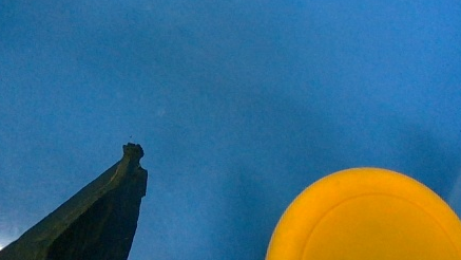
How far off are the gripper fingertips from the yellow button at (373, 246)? I estimate 0.030m.
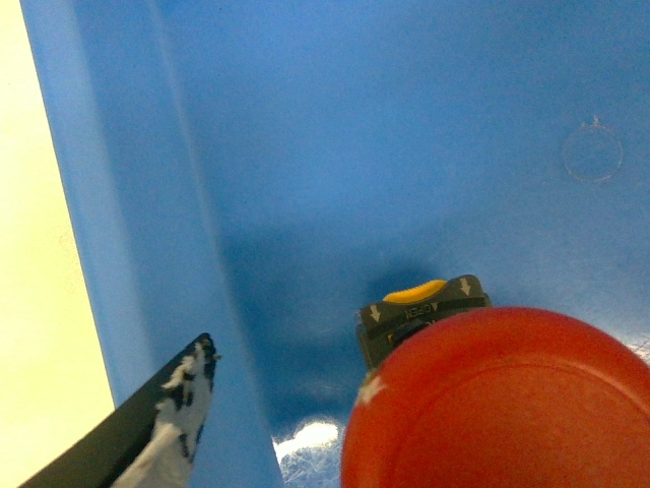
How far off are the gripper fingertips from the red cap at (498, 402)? I estimate 0.044m.
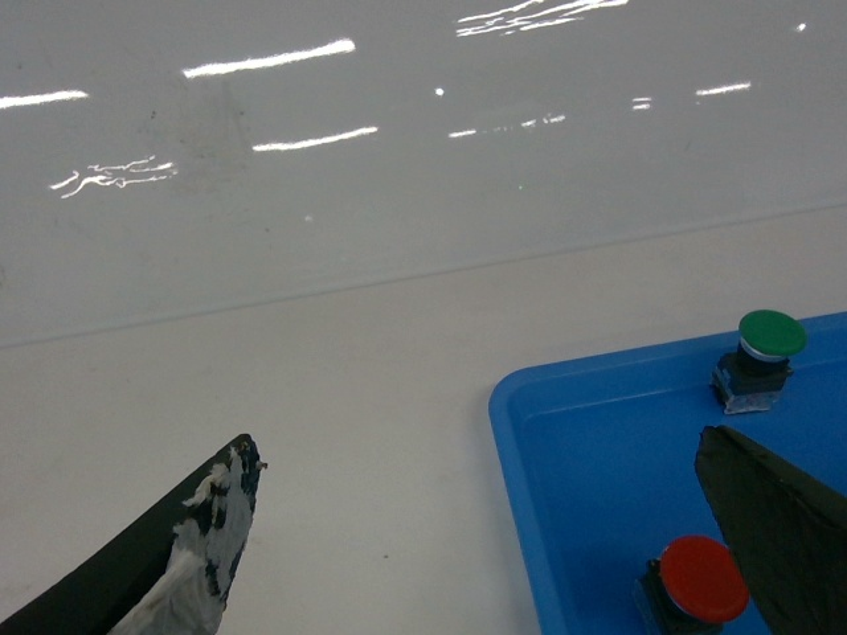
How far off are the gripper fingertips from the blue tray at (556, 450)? I estimate 0.293m.
